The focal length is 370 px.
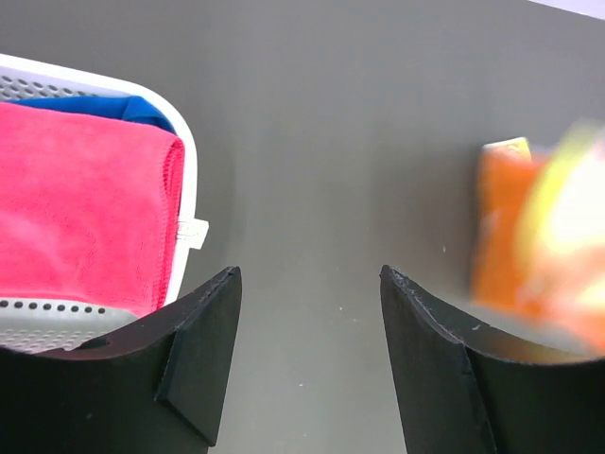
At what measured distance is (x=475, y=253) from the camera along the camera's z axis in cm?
47.8

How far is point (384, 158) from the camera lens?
0.466 meters

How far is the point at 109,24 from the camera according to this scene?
1.328 ft

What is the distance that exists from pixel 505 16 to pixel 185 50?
0.474 meters

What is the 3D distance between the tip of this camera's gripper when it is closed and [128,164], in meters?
0.208

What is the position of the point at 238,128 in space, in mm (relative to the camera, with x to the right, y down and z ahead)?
(-79, -115, 425)

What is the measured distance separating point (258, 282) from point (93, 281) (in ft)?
0.546

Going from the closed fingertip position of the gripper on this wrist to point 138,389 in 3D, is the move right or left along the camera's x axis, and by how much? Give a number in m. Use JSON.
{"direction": "left", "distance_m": 0.030}

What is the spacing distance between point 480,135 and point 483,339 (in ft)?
1.639

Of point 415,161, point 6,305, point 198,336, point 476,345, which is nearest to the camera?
point 476,345

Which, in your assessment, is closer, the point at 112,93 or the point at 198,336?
the point at 198,336

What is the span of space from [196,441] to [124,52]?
0.435 m

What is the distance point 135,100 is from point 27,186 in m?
0.107

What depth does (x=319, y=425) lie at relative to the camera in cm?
39.7

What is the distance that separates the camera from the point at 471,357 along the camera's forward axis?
6.6 centimetres

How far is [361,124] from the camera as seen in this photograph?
465mm

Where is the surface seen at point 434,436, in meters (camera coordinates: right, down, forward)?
(0.030, 0.049, 0.085)

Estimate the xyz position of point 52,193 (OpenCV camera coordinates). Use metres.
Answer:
(-0.198, -0.027, 0.284)

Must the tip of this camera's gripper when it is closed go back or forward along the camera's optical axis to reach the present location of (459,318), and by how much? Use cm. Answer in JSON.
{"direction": "back", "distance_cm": 5.7}

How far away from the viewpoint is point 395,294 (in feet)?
0.411

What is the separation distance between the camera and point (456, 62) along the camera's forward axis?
51.7 cm

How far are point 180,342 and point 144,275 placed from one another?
0.229 meters

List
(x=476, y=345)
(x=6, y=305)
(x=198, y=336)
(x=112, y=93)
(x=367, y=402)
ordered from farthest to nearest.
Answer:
(x=367, y=402) → (x=6, y=305) → (x=112, y=93) → (x=198, y=336) → (x=476, y=345)

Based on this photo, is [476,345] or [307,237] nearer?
[476,345]

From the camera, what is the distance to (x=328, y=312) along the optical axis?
0.419 metres

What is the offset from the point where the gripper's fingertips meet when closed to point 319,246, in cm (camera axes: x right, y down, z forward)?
(1.3, 0.3, 27.9)

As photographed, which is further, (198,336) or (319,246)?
(319,246)
